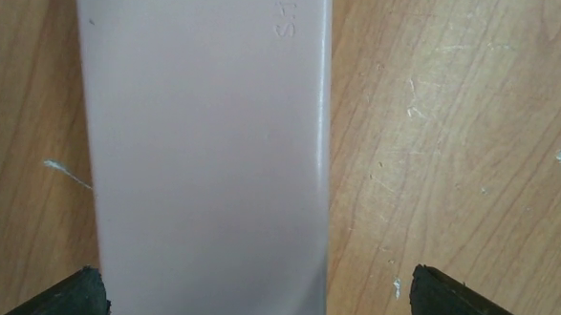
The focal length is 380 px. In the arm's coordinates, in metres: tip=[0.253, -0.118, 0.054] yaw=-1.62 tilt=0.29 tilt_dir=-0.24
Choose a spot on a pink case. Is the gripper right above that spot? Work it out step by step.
Pink case: pixel (204, 19)
Spot straight below the gripper: (254, 268)
Error right in the picture ≈ -0.012 m
Error up in the picture ≈ 0.069 m
Picture right, in the arm's axes = (cos(yaw), sin(yaw)) = (cos(-1.62), sin(-1.62)) = (-0.049, -0.999)
Picture up, in the arm's axes = (-sin(yaw), cos(yaw)) = (0.999, -0.049)
Move = error right × picture right + error up × picture up = -0.012 × (-0.049, -0.999) + 0.069 × (0.999, -0.049) = (0.070, 0.009) m
New position = tip + move = (0.253, -0.118) + (0.070, 0.009) = (0.323, -0.109) m
Distance to move = √(0.070² + 0.009²) = 0.071 m
Lined up (within 0.02 m)? 0.071 ≥ 0.02, so no
